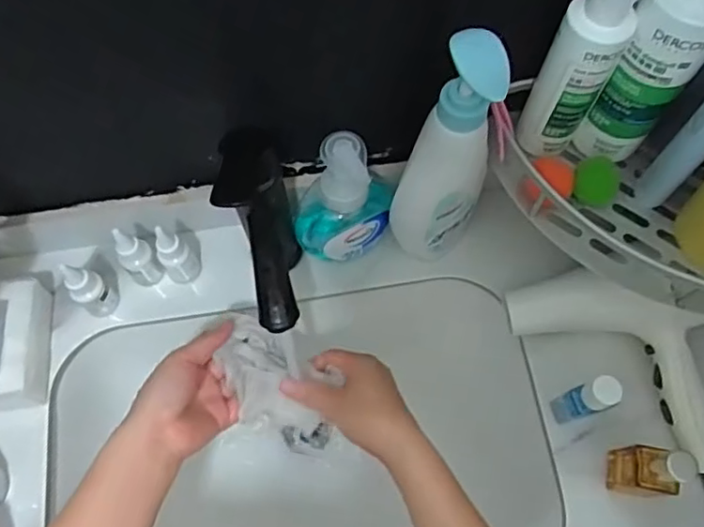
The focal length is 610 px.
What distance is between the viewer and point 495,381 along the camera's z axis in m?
0.695

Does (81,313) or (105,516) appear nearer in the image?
(105,516)

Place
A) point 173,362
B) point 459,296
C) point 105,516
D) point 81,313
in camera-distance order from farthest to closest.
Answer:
1. point 459,296
2. point 81,313
3. point 173,362
4. point 105,516

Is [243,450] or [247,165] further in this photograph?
[243,450]

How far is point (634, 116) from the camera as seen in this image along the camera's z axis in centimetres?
45.3

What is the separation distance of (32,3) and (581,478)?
54.5 cm

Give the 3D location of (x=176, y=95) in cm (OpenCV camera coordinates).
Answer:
(-14.1, -13.5, 48.8)

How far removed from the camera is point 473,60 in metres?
0.370

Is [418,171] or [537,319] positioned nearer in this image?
[418,171]

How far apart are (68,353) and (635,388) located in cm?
52.0

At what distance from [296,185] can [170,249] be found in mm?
129

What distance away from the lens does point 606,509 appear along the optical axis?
0.514 m

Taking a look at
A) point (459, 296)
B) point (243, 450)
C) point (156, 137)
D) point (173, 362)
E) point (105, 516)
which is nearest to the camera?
point (105, 516)

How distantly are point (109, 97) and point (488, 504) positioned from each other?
556 millimetres

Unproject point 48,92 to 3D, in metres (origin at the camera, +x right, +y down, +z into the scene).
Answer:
(-0.221, -0.125, 0.443)

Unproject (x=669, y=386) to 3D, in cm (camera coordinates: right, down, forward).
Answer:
(27.2, 10.6, 52.1)

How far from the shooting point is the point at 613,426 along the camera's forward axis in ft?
1.754

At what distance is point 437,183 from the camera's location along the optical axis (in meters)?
0.472

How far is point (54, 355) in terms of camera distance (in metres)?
0.571

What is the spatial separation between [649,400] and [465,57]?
0.348m

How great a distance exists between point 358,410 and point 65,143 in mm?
321

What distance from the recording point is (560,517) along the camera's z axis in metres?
0.520

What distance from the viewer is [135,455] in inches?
16.45
